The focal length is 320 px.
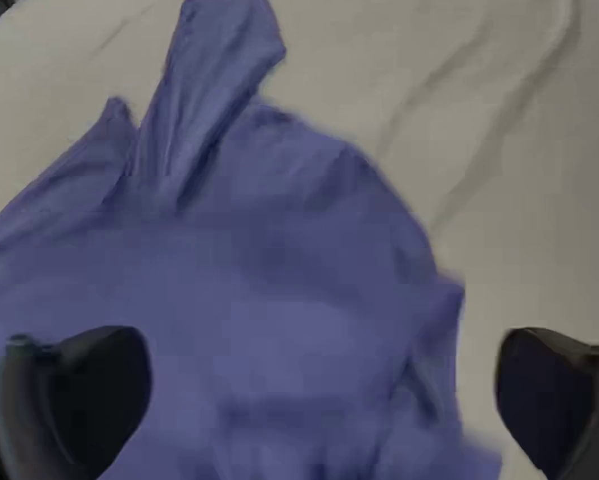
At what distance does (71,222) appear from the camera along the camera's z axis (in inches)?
9.73

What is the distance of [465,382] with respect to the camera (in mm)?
171

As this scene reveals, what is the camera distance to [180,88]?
274 mm

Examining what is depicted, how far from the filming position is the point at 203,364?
0.195 m

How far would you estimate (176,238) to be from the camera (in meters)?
0.229

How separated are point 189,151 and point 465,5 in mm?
371

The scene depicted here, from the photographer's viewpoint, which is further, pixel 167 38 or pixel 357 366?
pixel 167 38

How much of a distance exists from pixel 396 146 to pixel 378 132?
19 millimetres

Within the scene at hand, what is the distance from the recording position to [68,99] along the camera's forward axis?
1.035ft

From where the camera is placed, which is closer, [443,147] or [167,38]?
[443,147]

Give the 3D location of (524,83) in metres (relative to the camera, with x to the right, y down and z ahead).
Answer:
(0.224, -0.146, 0.236)

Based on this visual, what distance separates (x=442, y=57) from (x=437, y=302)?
237mm

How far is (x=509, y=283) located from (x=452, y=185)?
83mm

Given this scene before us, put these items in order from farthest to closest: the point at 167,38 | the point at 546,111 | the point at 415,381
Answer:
1. the point at 167,38
2. the point at 546,111
3. the point at 415,381

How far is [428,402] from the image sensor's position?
0.550 ft

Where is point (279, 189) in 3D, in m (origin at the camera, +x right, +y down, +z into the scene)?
(-0.015, -0.037, 0.232)

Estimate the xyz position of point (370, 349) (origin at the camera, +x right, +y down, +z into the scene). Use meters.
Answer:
(0.040, 0.065, 0.181)

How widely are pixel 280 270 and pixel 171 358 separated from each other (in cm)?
9.5

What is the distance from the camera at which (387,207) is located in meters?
0.215

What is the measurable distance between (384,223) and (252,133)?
5.13 inches

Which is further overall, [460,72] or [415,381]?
[460,72]

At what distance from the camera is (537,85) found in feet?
0.768

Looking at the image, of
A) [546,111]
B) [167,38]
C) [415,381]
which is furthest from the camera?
[167,38]
